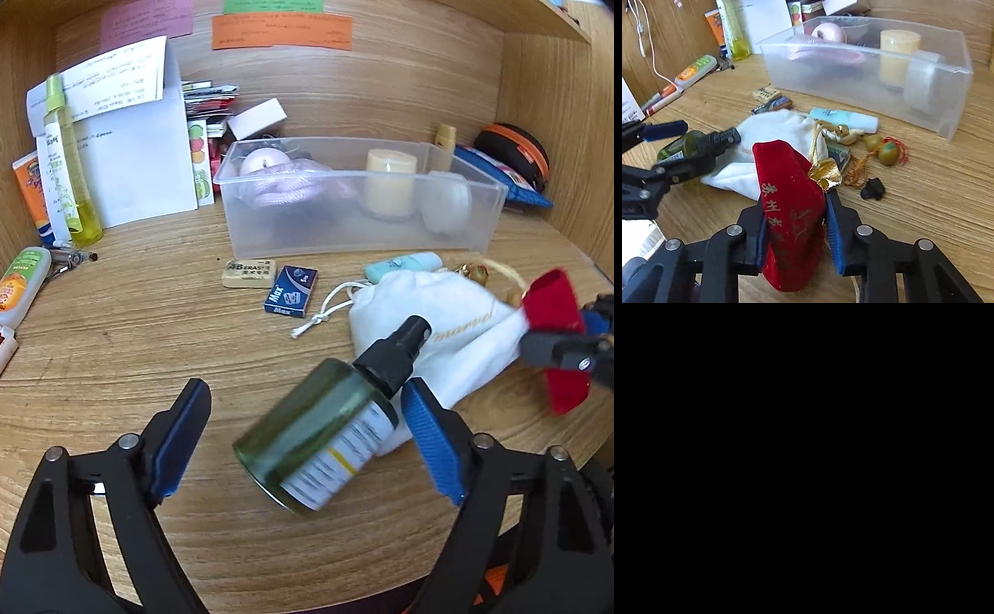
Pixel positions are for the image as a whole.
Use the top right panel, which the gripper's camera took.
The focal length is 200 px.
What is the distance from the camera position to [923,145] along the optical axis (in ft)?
0.58

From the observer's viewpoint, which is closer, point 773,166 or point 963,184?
point 773,166

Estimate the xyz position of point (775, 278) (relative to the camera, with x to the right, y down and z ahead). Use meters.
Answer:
(-0.016, 0.066, 0.091)

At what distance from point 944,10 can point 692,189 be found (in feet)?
1.64

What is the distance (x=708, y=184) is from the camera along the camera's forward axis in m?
0.17

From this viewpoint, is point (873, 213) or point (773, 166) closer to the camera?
point (773, 166)

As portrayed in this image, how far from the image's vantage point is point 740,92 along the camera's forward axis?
306 mm

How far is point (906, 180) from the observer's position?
0.508 feet

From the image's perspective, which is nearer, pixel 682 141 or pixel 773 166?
pixel 773 166

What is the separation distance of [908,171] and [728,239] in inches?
5.85

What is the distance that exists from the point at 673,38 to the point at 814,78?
379 mm

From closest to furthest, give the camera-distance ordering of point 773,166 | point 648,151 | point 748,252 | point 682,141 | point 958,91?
point 748,252 → point 773,166 → point 958,91 → point 682,141 → point 648,151

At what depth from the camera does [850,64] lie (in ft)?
0.62

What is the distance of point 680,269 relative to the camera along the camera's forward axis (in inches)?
2.11

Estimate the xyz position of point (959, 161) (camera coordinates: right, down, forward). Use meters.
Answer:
(0.143, 0.011, 0.154)

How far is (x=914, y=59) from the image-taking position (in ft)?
0.47

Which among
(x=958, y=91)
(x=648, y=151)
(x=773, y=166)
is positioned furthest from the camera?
(x=648, y=151)

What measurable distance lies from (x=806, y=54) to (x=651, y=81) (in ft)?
1.23

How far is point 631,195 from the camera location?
3.52 inches

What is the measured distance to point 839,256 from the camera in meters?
0.07

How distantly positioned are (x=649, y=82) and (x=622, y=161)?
20.3cm

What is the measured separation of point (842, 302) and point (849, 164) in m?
0.11

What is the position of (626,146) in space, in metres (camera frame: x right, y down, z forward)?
(-0.180, -0.002, 0.145)
